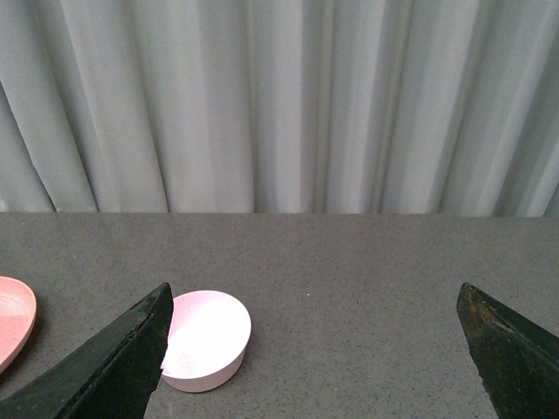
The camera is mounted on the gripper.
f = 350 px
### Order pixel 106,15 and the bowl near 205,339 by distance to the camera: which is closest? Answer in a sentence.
Weighing pixel 106,15 against the bowl near 205,339 for camera distance, the nearer is the bowl near 205,339.

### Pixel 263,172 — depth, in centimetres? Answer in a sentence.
Pixel 263,172 lies at roughly 68.7 centimetres from the camera.

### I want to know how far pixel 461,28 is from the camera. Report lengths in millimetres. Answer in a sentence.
The z-distance from the camera to pixel 461,28 is 528 millimetres.

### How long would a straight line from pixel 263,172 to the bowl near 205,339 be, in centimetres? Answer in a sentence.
Measured in 3D, the distance from pixel 263,172 to the bowl near 205,339 is 35.2 centimetres.

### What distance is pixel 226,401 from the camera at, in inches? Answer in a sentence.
Pixel 226,401 has a depth from the camera of 14.6 inches.

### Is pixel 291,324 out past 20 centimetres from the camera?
yep

